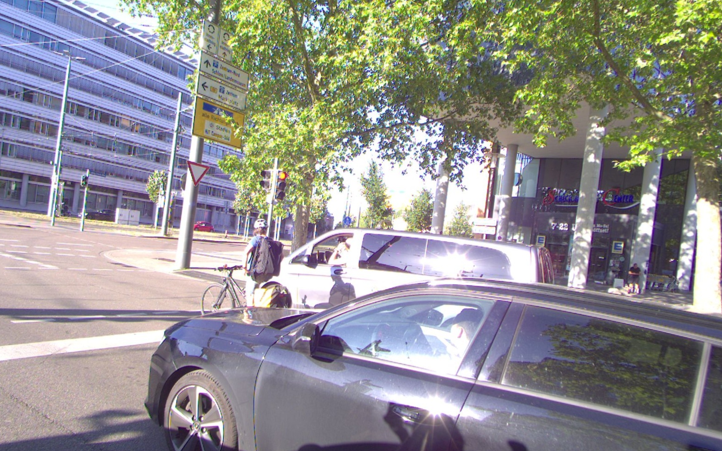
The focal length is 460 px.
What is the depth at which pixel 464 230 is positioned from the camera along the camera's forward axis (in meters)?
53.5

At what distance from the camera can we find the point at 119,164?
62.0 m

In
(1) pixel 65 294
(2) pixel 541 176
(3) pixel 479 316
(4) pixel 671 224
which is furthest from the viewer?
(2) pixel 541 176

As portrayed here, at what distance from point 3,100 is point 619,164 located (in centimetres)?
6151

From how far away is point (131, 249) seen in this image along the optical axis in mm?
20691

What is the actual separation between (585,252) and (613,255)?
33.2ft

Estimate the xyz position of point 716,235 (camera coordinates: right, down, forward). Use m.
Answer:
(8.71, 0.25, 11.82)

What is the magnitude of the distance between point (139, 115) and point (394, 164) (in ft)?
182

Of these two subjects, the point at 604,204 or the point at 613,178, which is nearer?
the point at 604,204

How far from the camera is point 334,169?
15.3 meters

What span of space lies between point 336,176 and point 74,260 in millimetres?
8575

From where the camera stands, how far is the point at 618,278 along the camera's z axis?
2803 cm

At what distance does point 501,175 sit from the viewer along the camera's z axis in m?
40.9

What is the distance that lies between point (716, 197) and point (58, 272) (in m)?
16.1

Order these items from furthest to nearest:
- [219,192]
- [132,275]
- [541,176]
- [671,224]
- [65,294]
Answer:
[219,192], [541,176], [671,224], [132,275], [65,294]

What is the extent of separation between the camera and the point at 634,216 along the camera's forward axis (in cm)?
3135

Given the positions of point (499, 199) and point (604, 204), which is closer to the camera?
point (604, 204)

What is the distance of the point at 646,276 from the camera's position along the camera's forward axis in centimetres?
2831

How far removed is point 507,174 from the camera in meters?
36.0

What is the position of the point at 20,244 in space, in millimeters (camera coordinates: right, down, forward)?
(-12126, 660, 15465)

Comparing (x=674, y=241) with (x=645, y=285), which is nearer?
(x=645, y=285)

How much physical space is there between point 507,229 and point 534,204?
5212 mm

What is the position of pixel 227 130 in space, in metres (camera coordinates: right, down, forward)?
(-4.51, -3.07, 15.20)
